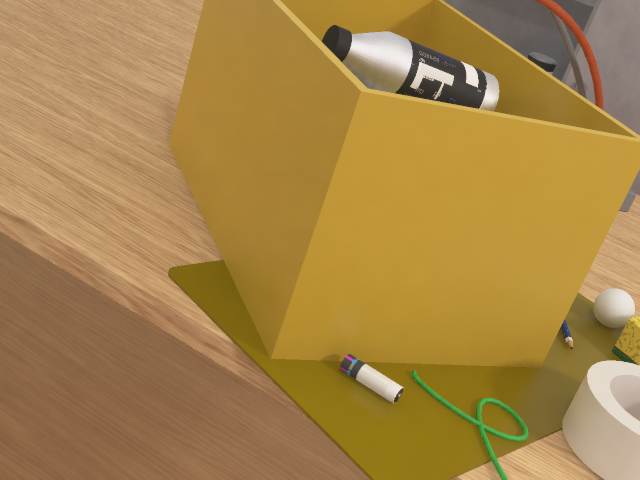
What depth does the camera see the battery at (371, 378) at?
69.0 centimeters

Is point (274, 321) nearer the camera than point (635, 83), or is it the reverse?
point (274, 321)

Compute the depth of point (482, 438) in camera coordinates.
68.1 centimeters

Could you figure out which of the ball at (614, 308) and point (41, 454) is farther away?
point (41, 454)

